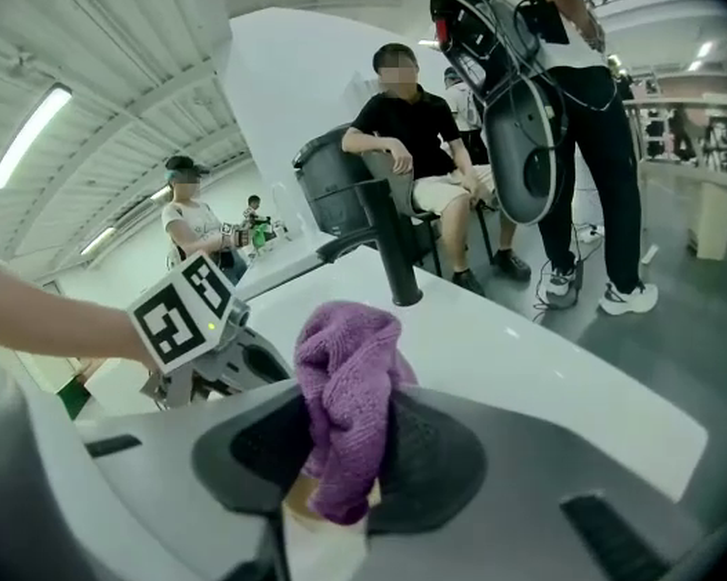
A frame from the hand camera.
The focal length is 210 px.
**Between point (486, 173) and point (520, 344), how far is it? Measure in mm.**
Roughly 900 millimeters in a straight line.

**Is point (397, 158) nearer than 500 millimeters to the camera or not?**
no

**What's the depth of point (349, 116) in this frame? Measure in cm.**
172.7 centimeters, roughly.

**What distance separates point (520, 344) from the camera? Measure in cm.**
Roughly 17.7 centimeters from the viewpoint.

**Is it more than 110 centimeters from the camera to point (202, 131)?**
yes

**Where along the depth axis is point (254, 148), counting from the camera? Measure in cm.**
Around 120.0 centimeters.

